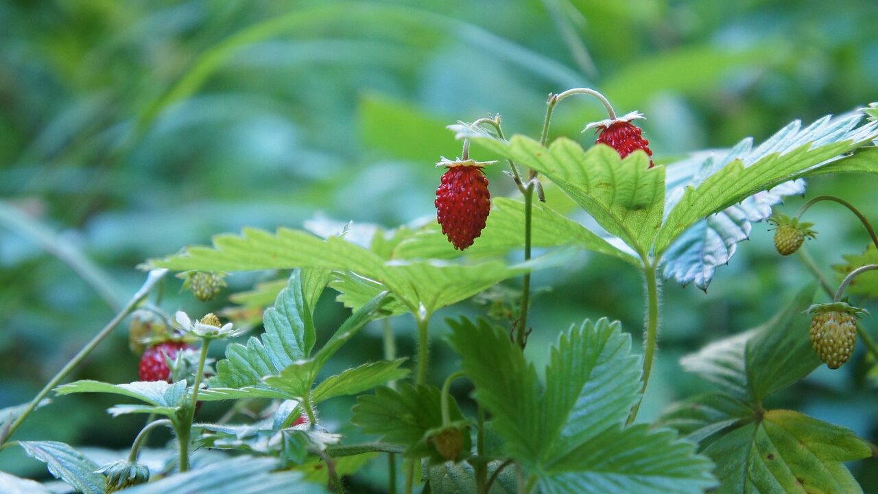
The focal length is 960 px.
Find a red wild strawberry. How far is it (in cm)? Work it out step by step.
Position in the image: (463, 202)
Edges: (461, 250), (464, 157)
Apparent size = sqrt((464 - 461)^2 + (250 - 157)^2) = 93 px
Physical size ≈ 1.7 cm
Depth = focal length * physical size / apparent size = 960 * 1.7 / 93 = 17.5 cm
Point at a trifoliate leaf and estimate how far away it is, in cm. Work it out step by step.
Position in the image: (576, 413)
Edges: (452, 334), (699, 492)
Apparent size = sqrt((699 - 452)^2 + (492 - 334)^2) = 293 px
Physical size ≈ 4.8 cm
Depth = focal length * physical size / apparent size = 960 * 4.8 / 293 = 15.7 cm
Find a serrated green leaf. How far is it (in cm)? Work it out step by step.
Position in the image: (343, 258)
Edges: (151, 260), (525, 271)
Apparent size = sqrt((525 - 151)^2 + (271 - 260)^2) = 374 px
Physical size ≈ 6.1 cm
Depth = focal length * physical size / apparent size = 960 * 6.1 / 374 = 15.7 cm
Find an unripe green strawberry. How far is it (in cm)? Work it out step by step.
Position in the image: (833, 331)
Edges: (833, 368), (834, 302)
Apparent size = sqrt((834 - 833)^2 + (368 - 302)^2) = 66 px
Physical size ≈ 1.2 cm
Depth = focal length * physical size / apparent size = 960 * 1.2 / 66 = 17.5 cm
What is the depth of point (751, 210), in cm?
20.4
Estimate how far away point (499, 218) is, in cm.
18.6
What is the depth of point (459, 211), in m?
0.177
